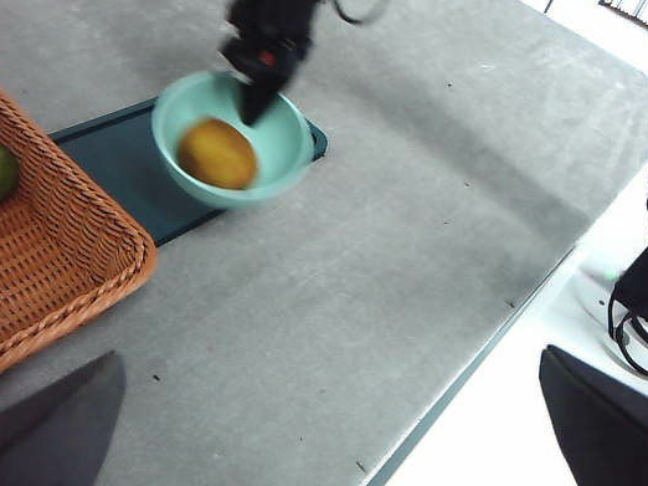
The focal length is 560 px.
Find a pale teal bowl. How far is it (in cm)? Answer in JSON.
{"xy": [279, 137], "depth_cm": 54.2}
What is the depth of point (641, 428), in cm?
8.7
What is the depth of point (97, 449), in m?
0.110
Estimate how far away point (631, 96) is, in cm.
87.0
